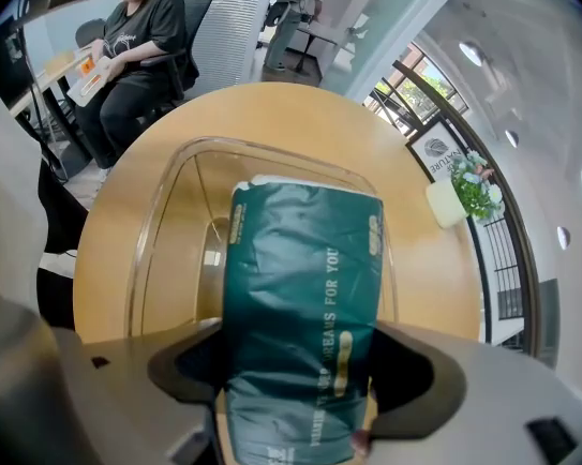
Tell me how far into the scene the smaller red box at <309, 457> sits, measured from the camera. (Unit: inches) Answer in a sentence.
I can't spot any smaller red box.
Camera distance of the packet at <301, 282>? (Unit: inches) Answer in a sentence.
The camera sees the packet at <301, 282> at a depth of 3 inches.
